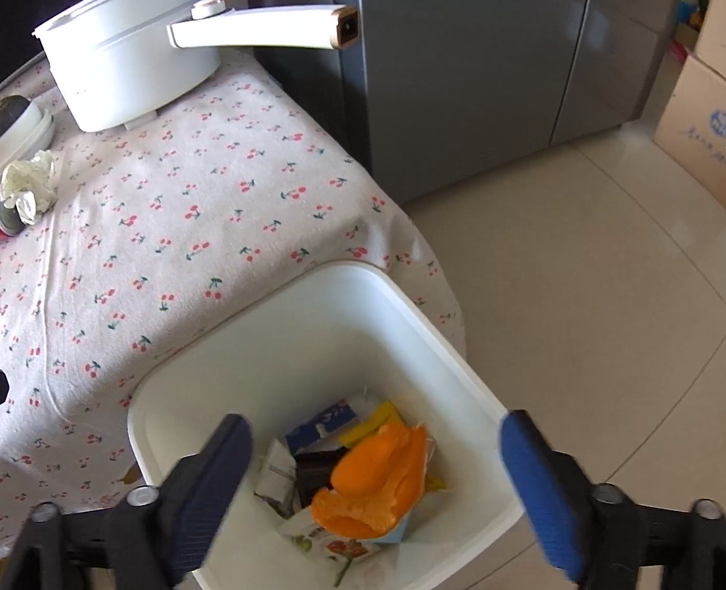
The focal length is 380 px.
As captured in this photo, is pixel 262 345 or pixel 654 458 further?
pixel 654 458

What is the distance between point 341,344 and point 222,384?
0.394 feet

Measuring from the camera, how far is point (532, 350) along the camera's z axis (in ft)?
1.694

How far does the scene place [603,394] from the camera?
47.2cm

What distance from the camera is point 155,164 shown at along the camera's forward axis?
310mm

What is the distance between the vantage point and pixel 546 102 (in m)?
0.571

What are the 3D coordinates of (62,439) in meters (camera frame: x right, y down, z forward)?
(-0.215, 0.098, 0.198)

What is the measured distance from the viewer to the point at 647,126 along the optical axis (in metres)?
0.822

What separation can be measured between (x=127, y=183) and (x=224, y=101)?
0.469 feet

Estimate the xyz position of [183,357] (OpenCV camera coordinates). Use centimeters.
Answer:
(-12.6, 4.2, 24.7)

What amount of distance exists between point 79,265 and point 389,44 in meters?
0.383

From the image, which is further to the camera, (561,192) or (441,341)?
(561,192)

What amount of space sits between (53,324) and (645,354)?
0.738m

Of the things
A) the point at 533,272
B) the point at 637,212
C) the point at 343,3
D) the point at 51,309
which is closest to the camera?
the point at 51,309

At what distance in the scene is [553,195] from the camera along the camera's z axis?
26.35 inches

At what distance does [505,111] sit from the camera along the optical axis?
54.4cm

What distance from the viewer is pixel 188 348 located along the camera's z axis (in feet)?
0.805

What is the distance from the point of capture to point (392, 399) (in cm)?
42.5

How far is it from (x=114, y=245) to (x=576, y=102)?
78.4cm

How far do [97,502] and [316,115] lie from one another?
1.996ft

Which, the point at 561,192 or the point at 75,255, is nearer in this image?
the point at 75,255

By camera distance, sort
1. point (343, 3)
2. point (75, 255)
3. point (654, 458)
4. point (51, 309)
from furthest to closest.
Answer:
point (654, 458)
point (343, 3)
point (75, 255)
point (51, 309)

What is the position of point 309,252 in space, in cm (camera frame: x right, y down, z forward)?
(-3.4, -2.8, 24.5)
